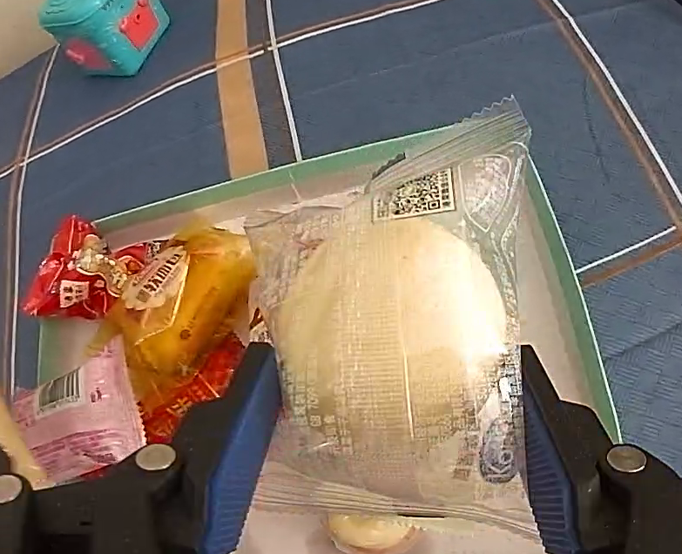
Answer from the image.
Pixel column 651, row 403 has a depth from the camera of 8.6 inches.
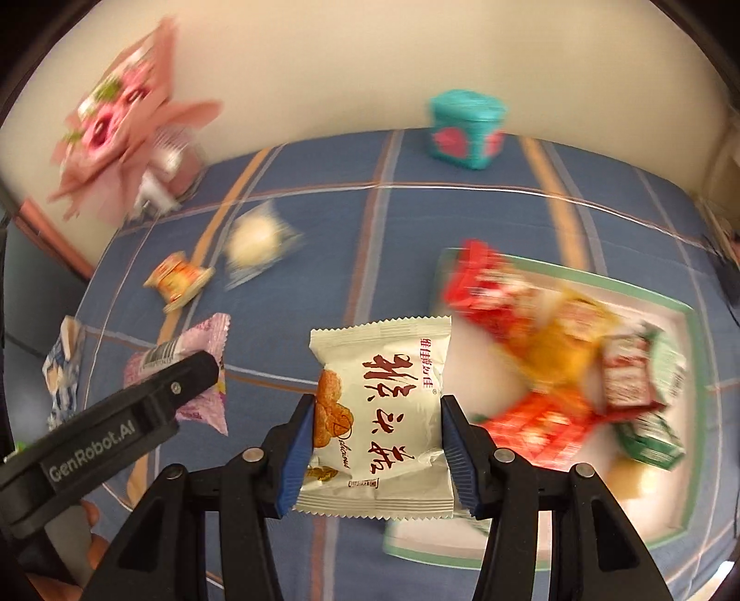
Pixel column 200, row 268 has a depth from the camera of 10.7 inches.
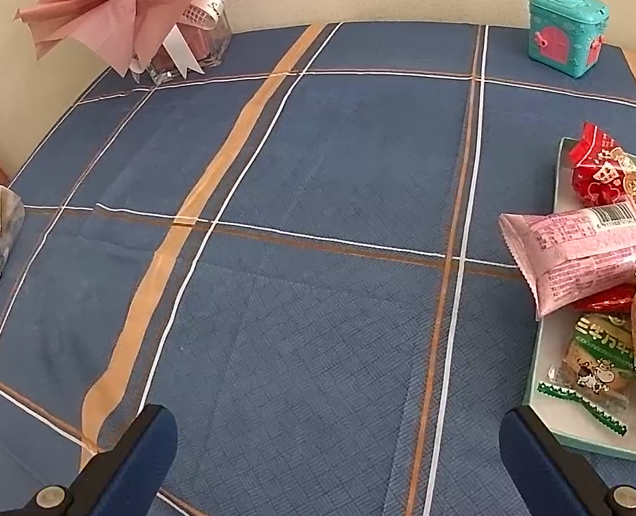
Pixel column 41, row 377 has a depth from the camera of 11.7 inches.
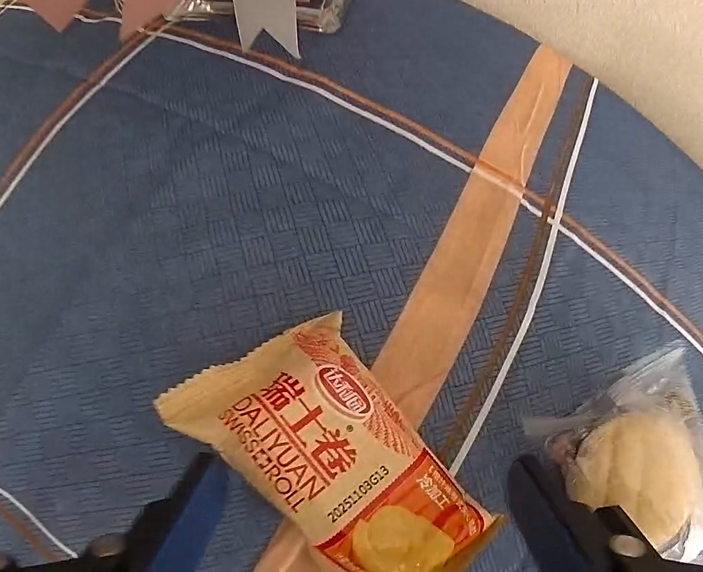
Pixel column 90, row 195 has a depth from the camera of 6.2 inches.
